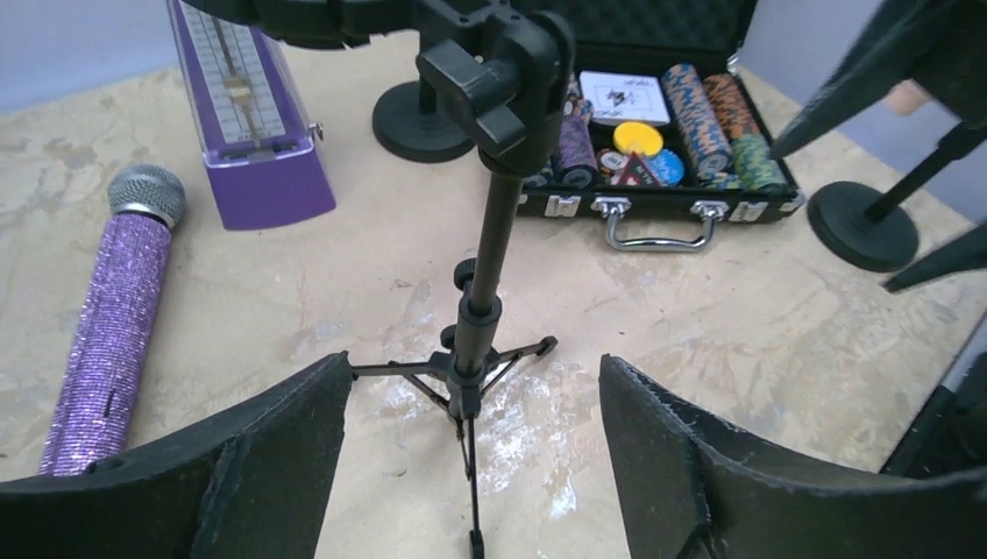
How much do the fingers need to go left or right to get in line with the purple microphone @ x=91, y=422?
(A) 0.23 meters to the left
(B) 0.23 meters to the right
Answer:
A
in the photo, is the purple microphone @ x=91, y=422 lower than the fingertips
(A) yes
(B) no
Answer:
A
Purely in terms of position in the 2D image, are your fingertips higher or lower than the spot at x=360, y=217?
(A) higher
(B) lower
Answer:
B
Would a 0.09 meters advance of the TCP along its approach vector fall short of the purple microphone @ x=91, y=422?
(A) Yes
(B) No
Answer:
B
